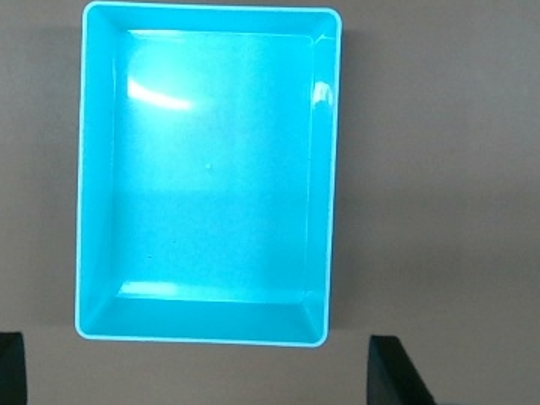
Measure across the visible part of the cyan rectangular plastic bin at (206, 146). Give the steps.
True span ≈ 24.6 cm
Edge pixels: (79, 169), (333, 178)
Span in pixels = sqrt((333 - 79)^2 + (178 - 169)^2) = 254 px
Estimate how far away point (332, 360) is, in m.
0.656
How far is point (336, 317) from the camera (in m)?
0.654
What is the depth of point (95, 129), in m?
0.582
